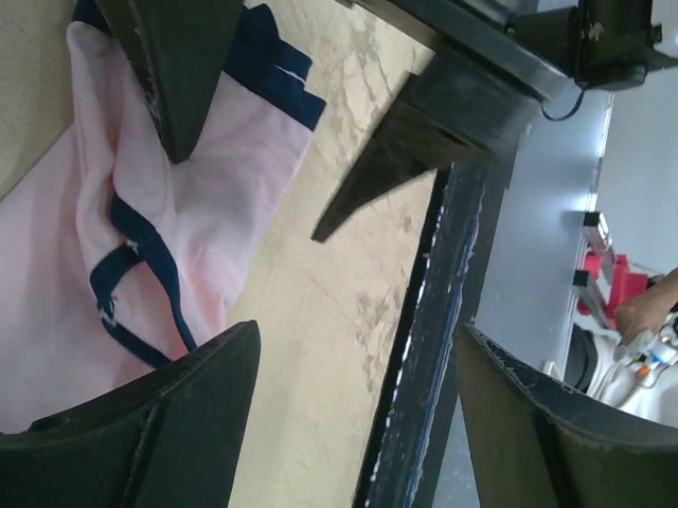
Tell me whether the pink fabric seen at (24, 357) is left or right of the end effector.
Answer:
Looks like left.
